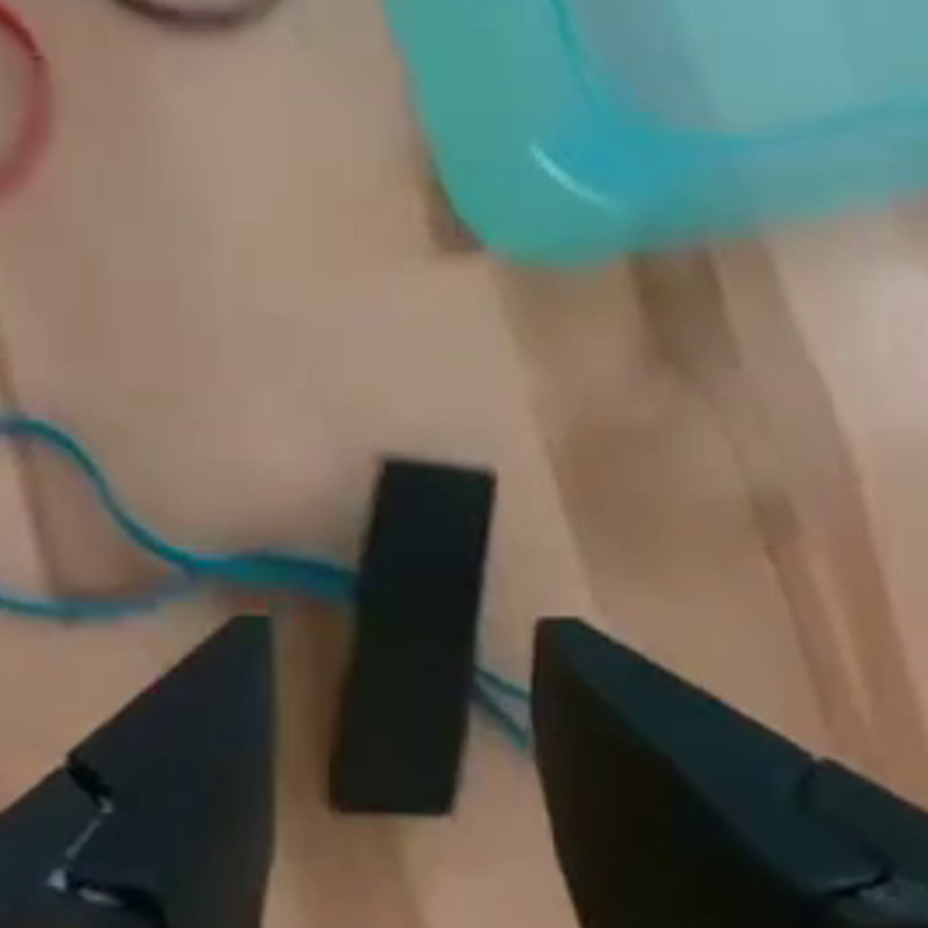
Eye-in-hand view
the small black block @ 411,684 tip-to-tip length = 5.6 cm.
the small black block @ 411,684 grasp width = 2.0 cm.
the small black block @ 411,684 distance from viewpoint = 18.2 cm.
